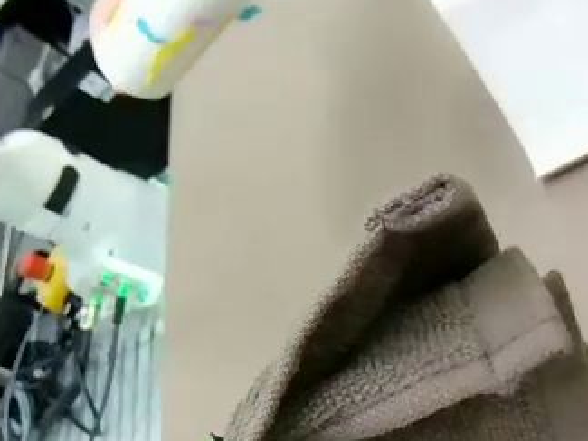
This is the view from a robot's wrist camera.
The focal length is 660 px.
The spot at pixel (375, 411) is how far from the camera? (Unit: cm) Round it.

12 cm

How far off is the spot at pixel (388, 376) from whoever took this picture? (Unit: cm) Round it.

12 cm

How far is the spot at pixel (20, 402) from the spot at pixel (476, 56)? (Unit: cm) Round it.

78 cm

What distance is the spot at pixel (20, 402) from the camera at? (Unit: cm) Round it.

86 cm

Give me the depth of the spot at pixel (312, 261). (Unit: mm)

457 mm

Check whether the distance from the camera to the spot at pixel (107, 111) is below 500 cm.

Yes

